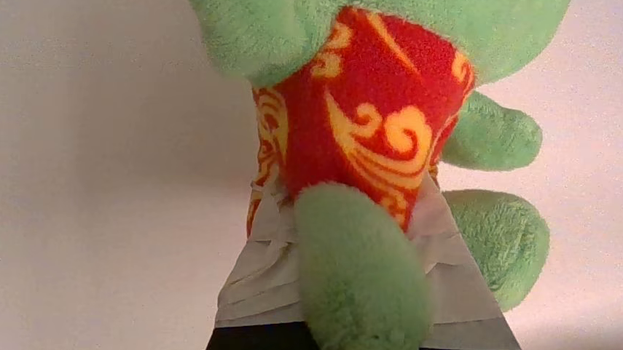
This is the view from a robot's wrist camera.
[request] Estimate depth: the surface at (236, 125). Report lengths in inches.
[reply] 8 in
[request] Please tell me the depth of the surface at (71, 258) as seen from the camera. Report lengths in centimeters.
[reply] 17 cm
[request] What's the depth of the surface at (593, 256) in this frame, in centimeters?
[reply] 27 cm
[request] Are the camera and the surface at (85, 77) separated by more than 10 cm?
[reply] yes
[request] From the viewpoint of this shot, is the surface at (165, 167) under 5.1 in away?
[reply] no
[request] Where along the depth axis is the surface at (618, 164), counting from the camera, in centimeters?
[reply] 30 cm
